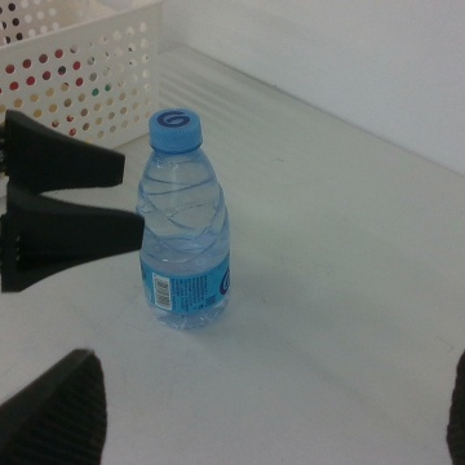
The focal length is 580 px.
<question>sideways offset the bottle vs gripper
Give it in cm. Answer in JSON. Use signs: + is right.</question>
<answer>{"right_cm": -5.0}</answer>
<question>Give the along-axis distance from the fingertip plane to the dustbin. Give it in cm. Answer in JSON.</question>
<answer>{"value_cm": 40.4}</answer>
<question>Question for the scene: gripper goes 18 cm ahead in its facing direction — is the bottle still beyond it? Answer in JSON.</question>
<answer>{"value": true}</answer>
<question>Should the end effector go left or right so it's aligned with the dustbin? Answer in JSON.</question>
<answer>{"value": "left"}</answer>
